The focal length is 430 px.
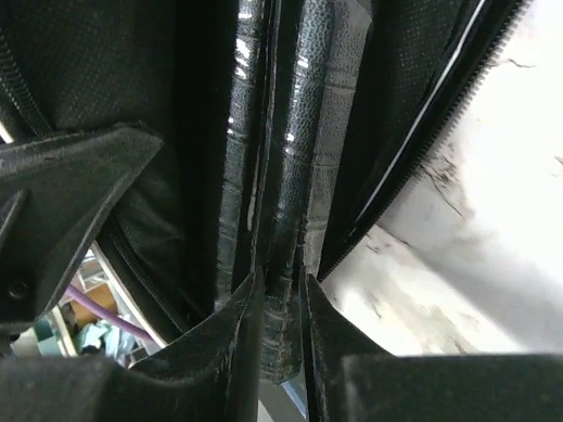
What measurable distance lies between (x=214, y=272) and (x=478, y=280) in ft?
0.324

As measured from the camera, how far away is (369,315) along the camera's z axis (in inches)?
7.52

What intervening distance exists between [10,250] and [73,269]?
0.060ft

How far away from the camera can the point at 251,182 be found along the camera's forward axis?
0.468 feet

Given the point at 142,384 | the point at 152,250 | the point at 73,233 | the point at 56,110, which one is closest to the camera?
the point at 142,384

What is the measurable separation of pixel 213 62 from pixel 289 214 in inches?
2.08

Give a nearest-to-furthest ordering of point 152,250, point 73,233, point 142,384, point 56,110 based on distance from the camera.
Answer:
point 142,384, point 56,110, point 73,233, point 152,250

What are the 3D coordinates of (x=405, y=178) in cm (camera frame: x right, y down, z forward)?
(4.2, -1.1, 14.5)

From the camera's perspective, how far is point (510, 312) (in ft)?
0.425

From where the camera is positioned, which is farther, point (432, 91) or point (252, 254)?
point (252, 254)

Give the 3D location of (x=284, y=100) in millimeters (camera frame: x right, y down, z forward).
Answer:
(1, -31, 119)

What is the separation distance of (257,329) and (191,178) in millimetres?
67

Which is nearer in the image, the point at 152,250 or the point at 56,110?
the point at 56,110

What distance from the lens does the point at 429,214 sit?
14.5 centimetres

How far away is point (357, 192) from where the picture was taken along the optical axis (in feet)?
0.516

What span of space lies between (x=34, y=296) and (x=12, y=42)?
84mm

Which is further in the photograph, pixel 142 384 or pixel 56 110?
pixel 56 110

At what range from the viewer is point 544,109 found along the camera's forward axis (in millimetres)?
104

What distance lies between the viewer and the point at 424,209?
0.479ft

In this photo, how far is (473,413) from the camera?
0.030 m

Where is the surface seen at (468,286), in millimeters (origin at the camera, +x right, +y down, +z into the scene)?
(63, 26, 140)

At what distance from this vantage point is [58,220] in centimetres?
12.9
